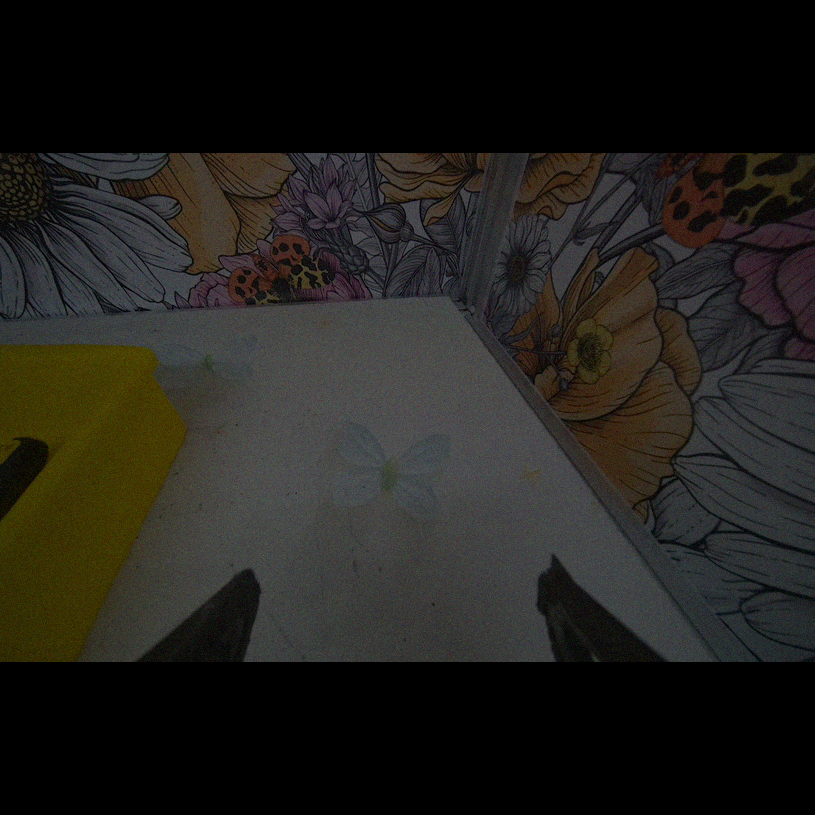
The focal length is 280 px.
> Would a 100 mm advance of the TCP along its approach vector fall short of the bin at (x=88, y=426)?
nope
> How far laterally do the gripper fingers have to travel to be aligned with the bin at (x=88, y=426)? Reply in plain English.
Looks like 171 mm to the left.
